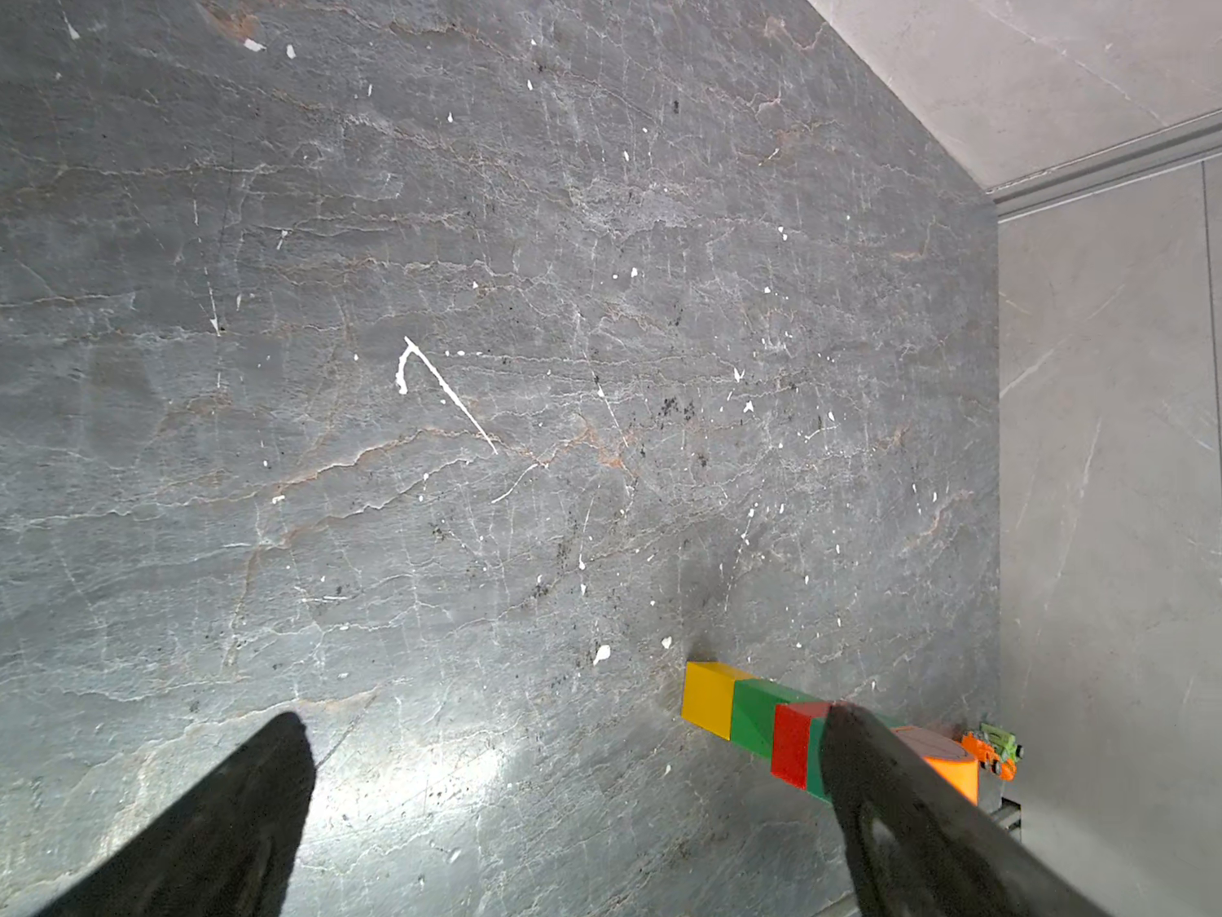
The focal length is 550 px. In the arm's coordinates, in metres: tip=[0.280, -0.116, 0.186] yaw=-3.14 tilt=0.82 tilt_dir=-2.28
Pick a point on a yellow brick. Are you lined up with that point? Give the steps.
Yellow brick: pixel (712, 677)
Going straight down, the gripper lands at: (341, 606)
Error right in the image ≈ 0.212 m
Error up in the image ≈ -0.057 m
Image right, in the arm's axes = (cos(yaw), sin(yaw)) = (cos(-3.14), sin(-3.14)) = (-1.000, -0.002)
Image up, in the arm's axes = (-sin(yaw), cos(yaw)) = (0.002, -1.000)
Move = error right × image right + error up × image up = 0.212 × (-1.000, -0.002) + (-0.057) × (0.002, -1.000) = (-0.212, 0.057) m
New position = tip + move = (0.280, -0.116) + (-0.212, 0.057) = (0.068, -0.059) m
Length of the move = √((-0.212)² + 0.057²) = 0.220 m
Lined up (within 0.02 m)? 0.220 ≥ 0.02, so no
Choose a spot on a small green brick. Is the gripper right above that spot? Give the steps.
Small green brick: pixel (761, 694)
Going straight down, the gripper lands at: (341, 606)
Error right in the image ≈ 0.207 m
Error up in the image ≈ -0.056 m
Image right, in the arm's axes = (cos(yaw), sin(yaw)) = (cos(-3.14), sin(-3.14)) = (-1.000, -0.002)
Image up, in the arm's axes = (-sin(yaw), cos(yaw)) = (0.002, -1.000)
Move = error right × image right + error up × image up = 0.207 × (-1.000, -0.002) + (-0.056) × (0.002, -1.000) = (-0.207, 0.056) m
New position = tip + move = (0.280, -0.116) + (-0.207, 0.056) = (0.073, -0.060) m
Length of the move = √((-0.207)² + 0.056²) = 0.214 m
Lined up (within 0.02 m)? 0.214 ≥ 0.02, so no
